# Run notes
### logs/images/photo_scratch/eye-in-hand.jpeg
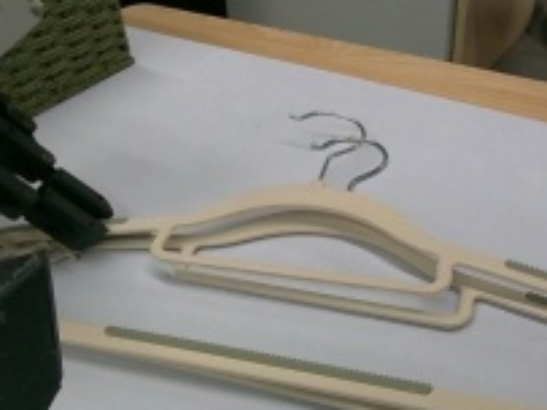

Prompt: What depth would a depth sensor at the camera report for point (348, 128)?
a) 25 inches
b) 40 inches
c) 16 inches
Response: c

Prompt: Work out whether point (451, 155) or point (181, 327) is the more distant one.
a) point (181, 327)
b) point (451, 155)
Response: b

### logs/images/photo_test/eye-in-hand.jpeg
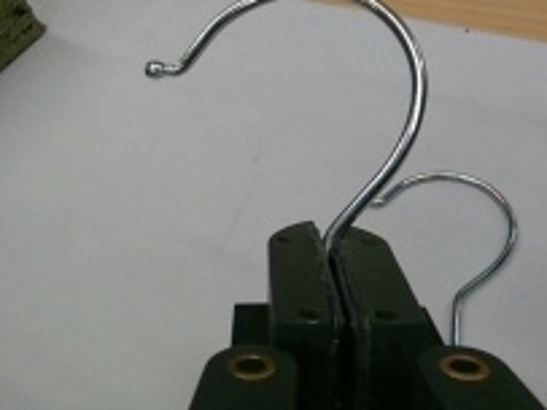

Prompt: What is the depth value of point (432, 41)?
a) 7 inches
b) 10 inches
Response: b

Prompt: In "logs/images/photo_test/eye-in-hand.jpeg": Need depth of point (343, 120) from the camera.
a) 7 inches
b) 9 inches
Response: b

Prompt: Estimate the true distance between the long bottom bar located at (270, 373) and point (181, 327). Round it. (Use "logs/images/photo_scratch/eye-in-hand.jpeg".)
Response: 2 inches

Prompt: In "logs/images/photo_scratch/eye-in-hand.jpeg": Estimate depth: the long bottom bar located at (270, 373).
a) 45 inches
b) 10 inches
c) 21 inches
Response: b

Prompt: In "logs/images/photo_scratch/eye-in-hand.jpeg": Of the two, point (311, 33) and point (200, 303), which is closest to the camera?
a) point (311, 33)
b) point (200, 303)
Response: b

